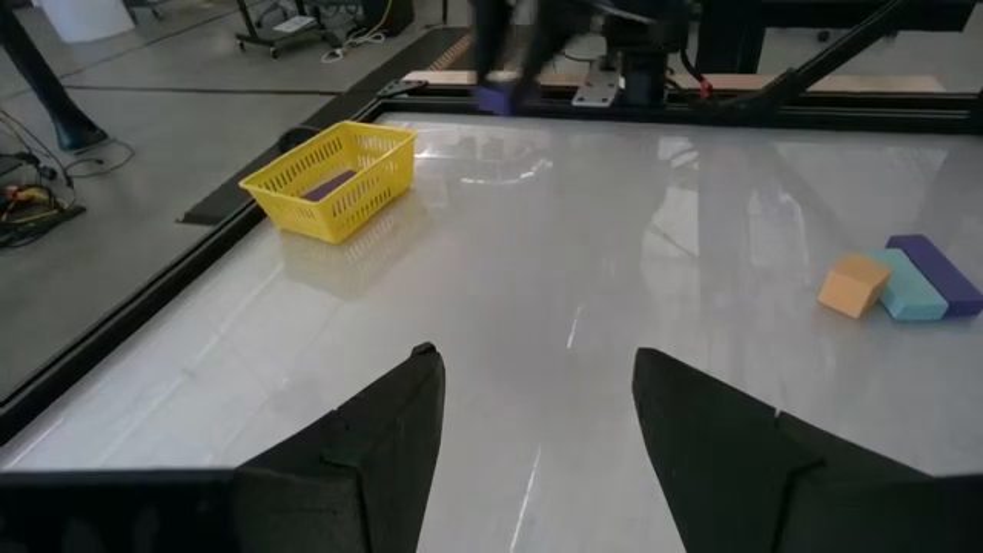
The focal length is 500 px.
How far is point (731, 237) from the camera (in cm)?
43.1
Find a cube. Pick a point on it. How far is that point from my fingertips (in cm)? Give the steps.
Where the fingertips would meet: at (541, 367), depth ≈ 11.0 cm
Cube: at (857, 275), depth ≈ 33.8 cm
Ahead = object depth − fingertip depth = 33.8 − 11.0 = 22.8 cm
Right of the fingertips ≈ 23.9 cm
Down from the fingertips ≈ -2.2 cm
Distance = √(ahead² + right² + down²) = √(22.8² + 23.9² + (-2.2)²) = 33.1 cm
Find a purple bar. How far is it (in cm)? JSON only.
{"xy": [916, 243], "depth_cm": 37.7}
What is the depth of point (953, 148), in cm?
50.2
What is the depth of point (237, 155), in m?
2.69
